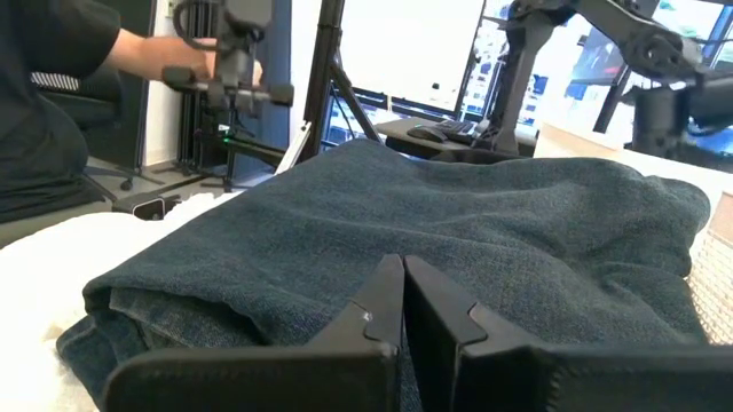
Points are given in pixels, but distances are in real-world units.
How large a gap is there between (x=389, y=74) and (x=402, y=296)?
362.0 cm

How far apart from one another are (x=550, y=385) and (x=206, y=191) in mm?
3160

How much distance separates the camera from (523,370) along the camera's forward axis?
0.041 meters

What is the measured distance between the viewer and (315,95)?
77.8cm

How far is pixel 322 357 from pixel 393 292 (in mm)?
45

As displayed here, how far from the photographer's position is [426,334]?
79 mm

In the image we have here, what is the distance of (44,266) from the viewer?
0.261m

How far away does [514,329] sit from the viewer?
6.5 cm

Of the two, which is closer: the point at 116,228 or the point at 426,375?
the point at 426,375

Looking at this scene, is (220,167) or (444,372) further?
(220,167)

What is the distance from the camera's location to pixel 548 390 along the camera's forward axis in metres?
0.038

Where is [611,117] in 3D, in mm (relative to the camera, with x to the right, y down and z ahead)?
(876, -339, 1372)

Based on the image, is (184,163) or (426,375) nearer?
(426,375)

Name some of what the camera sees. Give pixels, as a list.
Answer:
- dark garment [459, 218]
- person [30, 151]

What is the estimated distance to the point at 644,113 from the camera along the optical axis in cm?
47.4

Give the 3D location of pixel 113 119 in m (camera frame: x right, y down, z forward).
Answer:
(-1.664, -0.570, 2.362)

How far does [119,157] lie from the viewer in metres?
2.885

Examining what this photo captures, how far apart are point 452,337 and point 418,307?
21mm
